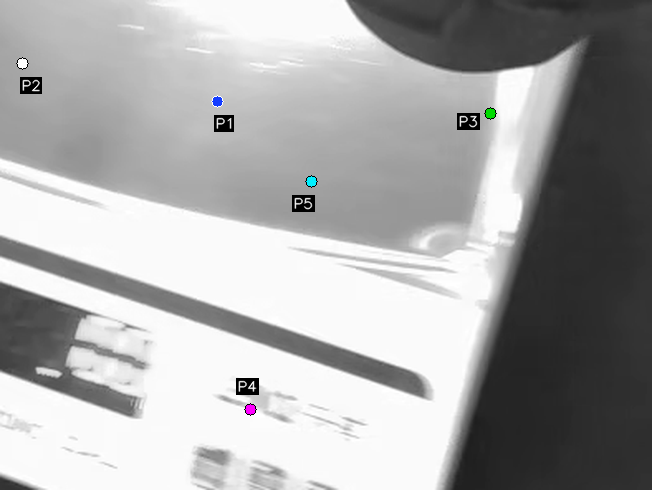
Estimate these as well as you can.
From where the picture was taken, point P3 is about 28cm away.
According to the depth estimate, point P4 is 27cm from the camera.
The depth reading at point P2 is 30cm.
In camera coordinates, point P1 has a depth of 29cm.
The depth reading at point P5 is 28cm.
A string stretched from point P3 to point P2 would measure 14cm.
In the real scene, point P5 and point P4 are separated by 7cm, point to point.
